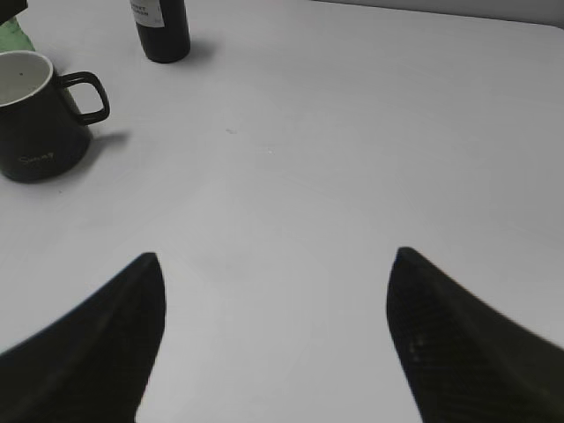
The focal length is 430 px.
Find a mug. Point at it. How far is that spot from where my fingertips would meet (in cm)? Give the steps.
Where the fingertips would meet: at (279, 286), depth ≈ 12.1 cm
Mug: at (35, 132), depth ≈ 36.6 cm
Forward = object depth - fingertip depth = 36.6 - 12.1 = 24.5 cm
Right of the fingertips ≈ -20.7 cm
Down from the fingertips ≈ -7.8 cm
Total distance = √(forward² + right² + down²) = √(24.5² + (-20.7)² + (-7.8)²) = 33.0 cm
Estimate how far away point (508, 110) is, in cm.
48.2
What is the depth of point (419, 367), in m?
0.10
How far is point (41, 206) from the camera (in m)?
0.39
